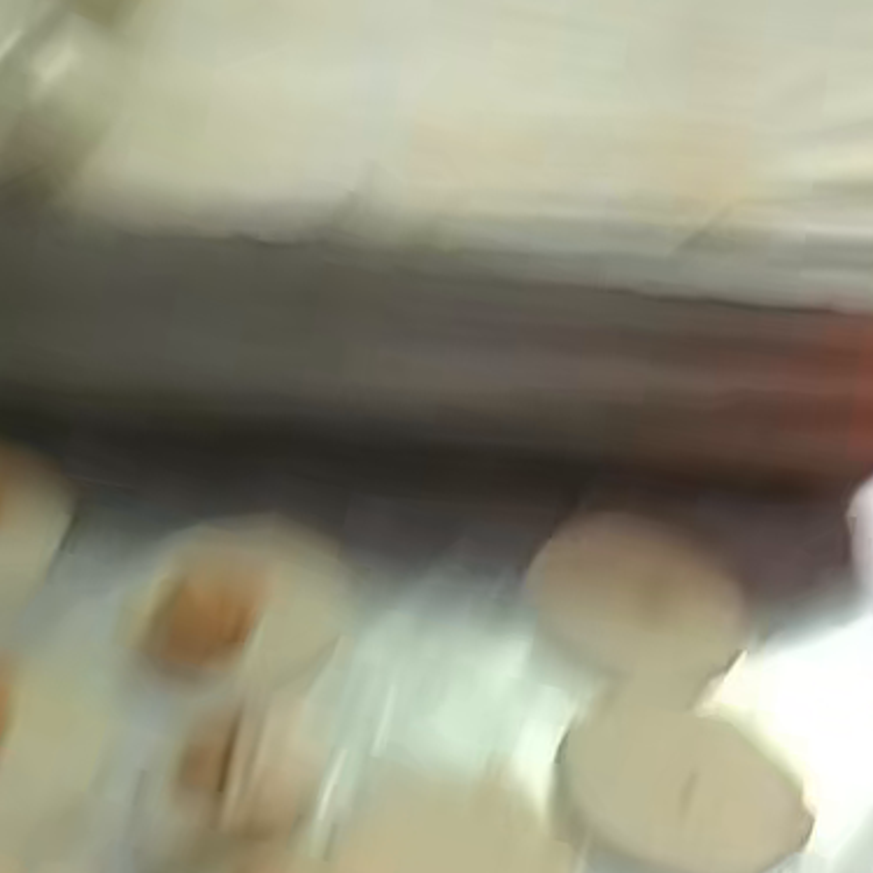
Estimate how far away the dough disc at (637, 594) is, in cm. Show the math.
Opposite edges: (528, 603), (746, 603)
True size ≈ 9.8 cm
Size in pixels = 746 - 528 = 218 px
Focal length ≈ 1360 px
Distance = focal length × true size / size in pixels = 1360 × 9.8 / 218 = 61.1 cm
